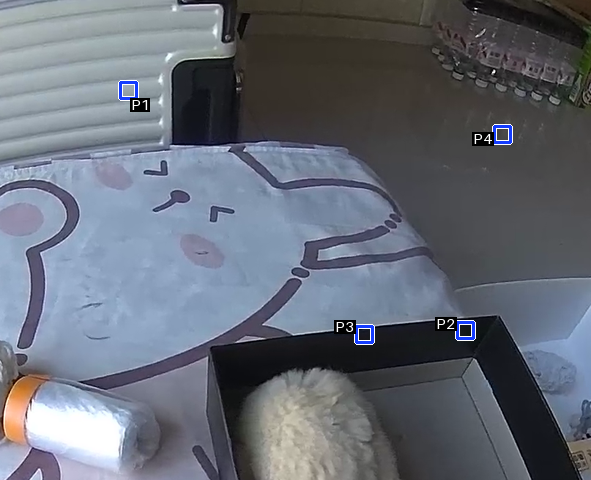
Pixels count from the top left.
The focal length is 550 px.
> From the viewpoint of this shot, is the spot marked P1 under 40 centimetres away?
no
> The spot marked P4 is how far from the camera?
Somewhere near 116.2 centimetres.
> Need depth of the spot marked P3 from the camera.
I'd estimate 32.4 centimetres.
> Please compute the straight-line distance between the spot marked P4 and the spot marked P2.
It comes to 93.3 centimetres.
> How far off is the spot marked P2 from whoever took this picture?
35.4 centimetres.
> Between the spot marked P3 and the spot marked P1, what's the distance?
roughly 34.6 centimetres
